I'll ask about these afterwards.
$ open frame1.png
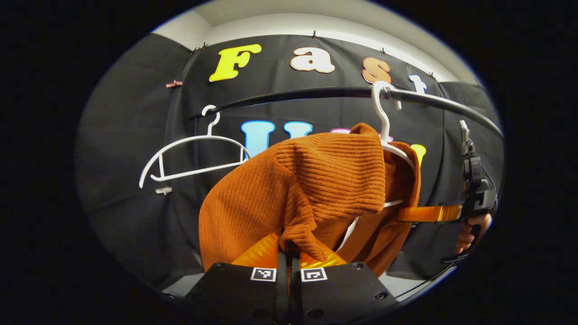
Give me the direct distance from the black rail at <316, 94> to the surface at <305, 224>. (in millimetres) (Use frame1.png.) 160 millimeters
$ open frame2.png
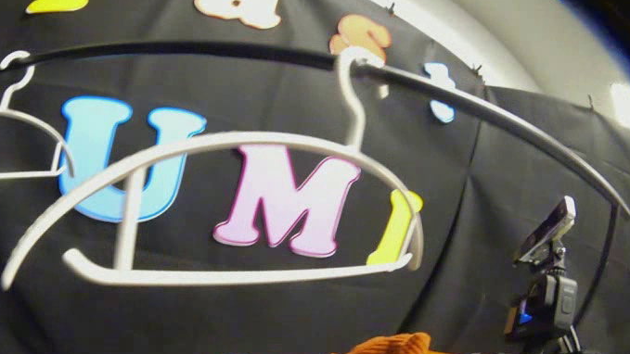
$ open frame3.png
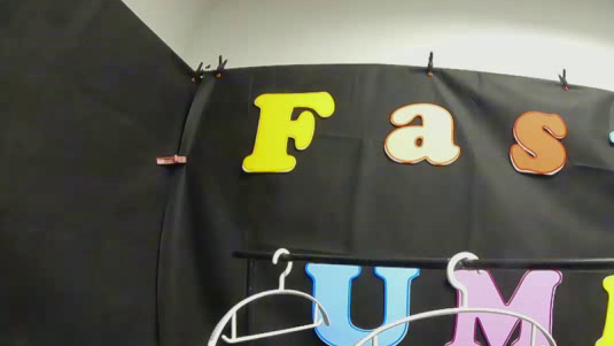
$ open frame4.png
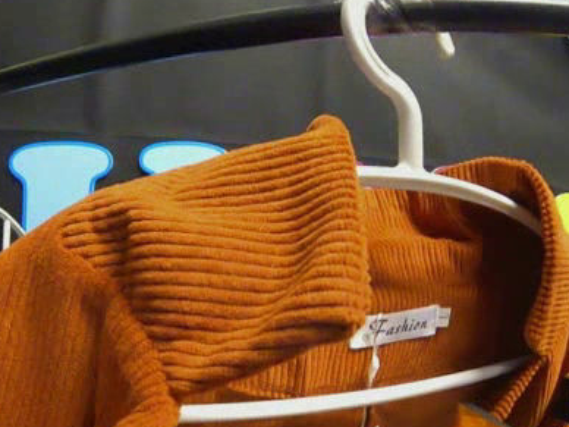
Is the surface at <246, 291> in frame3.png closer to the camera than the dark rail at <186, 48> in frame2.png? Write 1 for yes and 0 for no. 0
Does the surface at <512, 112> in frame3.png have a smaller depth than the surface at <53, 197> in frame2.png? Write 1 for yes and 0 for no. 0
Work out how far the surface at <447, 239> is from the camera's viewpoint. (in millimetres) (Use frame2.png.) 1029 millimeters
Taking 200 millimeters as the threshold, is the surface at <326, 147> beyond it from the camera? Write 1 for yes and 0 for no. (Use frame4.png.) 0
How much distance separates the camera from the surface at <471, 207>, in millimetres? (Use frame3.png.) 951 millimeters
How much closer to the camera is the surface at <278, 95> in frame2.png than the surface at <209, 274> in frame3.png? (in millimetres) 414 millimeters
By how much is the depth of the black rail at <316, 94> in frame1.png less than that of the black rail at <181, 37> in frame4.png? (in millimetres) 37 millimeters
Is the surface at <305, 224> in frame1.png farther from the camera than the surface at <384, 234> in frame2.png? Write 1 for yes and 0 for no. 0
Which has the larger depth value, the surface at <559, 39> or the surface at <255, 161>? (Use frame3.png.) The surface at <559, 39>
